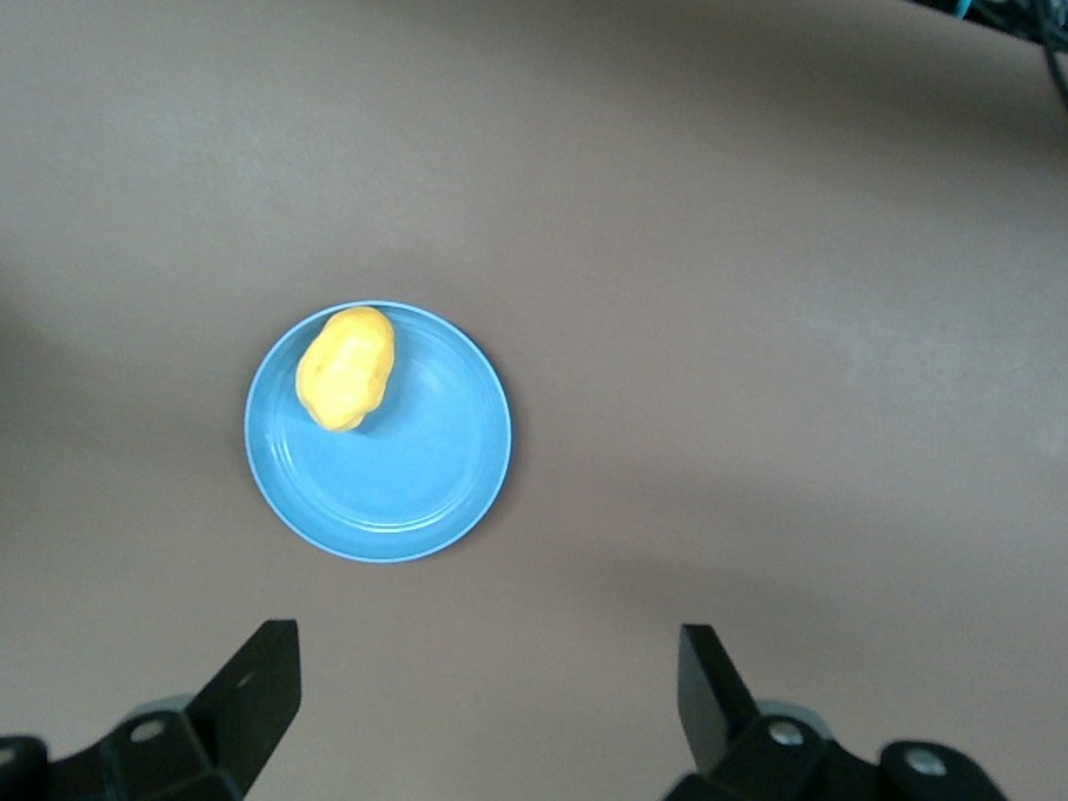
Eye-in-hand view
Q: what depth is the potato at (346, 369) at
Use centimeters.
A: Roughly 44.0 cm.
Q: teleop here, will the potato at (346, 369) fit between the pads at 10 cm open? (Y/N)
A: Y.
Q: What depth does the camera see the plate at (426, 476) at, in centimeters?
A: Roughly 49.5 cm.
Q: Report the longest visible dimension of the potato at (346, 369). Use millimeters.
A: Roughly 87 mm.
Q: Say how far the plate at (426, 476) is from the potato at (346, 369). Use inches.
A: Roughly 4.2 in.
